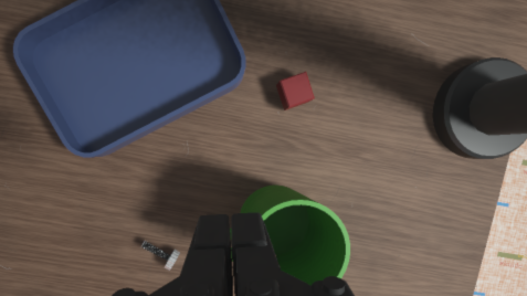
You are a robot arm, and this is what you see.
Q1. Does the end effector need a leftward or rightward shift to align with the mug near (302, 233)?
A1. Right

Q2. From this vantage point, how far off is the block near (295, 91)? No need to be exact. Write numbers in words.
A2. Thirty centimetres

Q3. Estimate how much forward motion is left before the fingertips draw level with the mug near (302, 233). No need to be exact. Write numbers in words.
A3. Nineteen centimetres

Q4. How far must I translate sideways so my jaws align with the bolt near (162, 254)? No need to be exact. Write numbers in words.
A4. Six centimetres left

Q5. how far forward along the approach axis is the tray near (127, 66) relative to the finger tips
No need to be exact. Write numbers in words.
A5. Twenty-three centimetres

